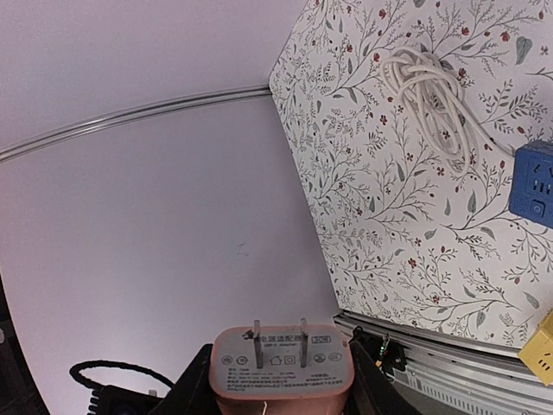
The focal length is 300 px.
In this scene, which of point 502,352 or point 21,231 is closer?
point 502,352

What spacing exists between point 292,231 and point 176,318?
1.318ft

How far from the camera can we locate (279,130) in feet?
2.913

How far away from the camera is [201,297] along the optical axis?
73.5 cm

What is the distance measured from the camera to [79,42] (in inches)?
16.71

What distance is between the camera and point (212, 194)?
0.794 m

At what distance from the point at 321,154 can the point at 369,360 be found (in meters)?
0.625

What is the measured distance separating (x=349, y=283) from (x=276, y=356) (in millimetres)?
666

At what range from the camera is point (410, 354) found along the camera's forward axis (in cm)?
51.5

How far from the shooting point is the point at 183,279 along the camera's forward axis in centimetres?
73.0

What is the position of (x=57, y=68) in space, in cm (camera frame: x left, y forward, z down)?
(46.7, 45.7, -29.0)

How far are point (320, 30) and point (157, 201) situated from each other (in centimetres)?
58.0

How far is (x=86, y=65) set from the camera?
0.496 m

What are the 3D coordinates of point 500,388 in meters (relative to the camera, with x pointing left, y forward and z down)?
(-0.343, 0.302, 0.281)

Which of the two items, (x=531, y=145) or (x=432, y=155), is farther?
(x=432, y=155)

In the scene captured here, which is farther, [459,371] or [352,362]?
[459,371]

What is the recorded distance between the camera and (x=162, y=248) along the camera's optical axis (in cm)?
72.9
